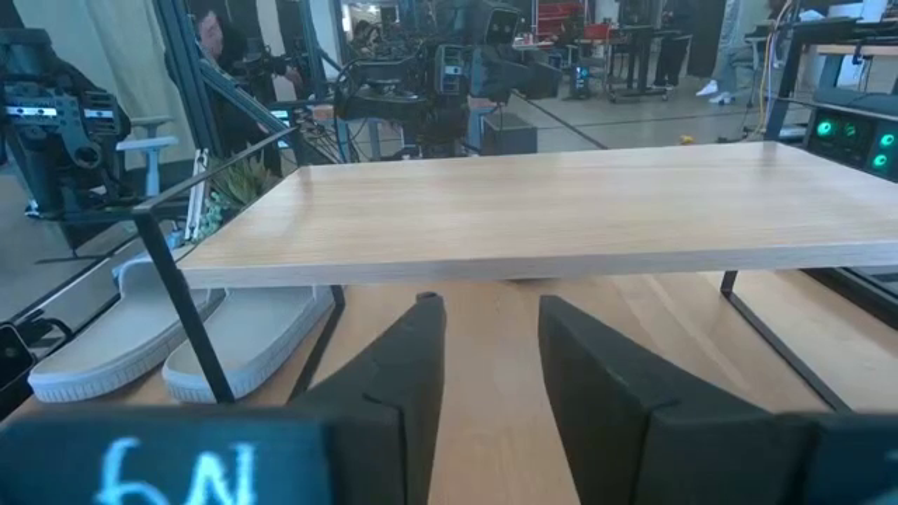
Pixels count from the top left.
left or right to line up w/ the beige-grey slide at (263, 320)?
left
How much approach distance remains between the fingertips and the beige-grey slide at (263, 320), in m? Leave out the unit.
0.277
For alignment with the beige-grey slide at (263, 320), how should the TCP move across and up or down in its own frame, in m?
0.186 left, then 0.150 down
